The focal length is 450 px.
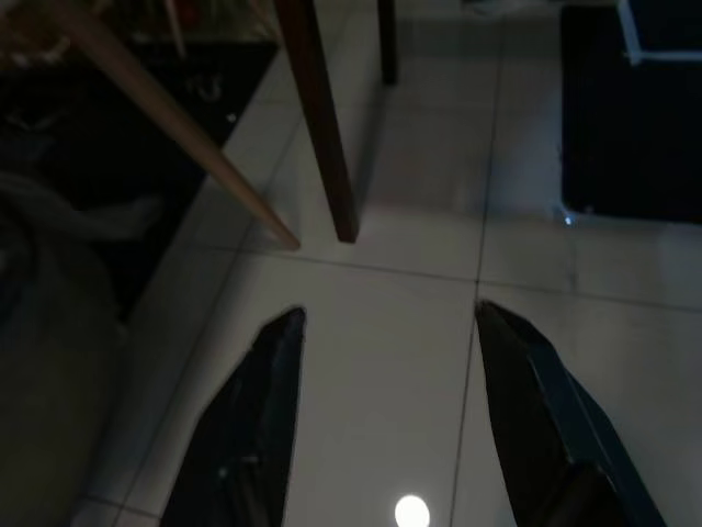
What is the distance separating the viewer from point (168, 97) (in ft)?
2.128

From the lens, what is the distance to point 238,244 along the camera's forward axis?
106.7 centimetres

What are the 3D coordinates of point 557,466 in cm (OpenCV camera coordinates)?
(3.1, 3.1, 6.8)

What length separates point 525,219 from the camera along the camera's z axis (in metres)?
1.004

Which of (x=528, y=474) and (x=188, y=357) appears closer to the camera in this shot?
(x=528, y=474)

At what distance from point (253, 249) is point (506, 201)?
0.601 metres

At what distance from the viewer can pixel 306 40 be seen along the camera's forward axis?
2.005 feet

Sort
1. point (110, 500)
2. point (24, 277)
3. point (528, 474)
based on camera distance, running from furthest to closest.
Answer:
point (110, 500), point (24, 277), point (528, 474)

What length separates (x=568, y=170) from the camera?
3.487 ft

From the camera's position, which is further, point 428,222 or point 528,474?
point 428,222

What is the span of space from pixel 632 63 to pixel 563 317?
83.6 cm

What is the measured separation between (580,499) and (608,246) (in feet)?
3.322

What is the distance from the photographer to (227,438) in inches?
2.72

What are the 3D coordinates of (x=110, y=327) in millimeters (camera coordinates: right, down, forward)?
(-461, 125, 827)

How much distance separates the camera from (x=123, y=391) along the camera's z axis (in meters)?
0.907

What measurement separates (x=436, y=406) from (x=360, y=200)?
1.705 ft

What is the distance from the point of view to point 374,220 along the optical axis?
1.054 meters
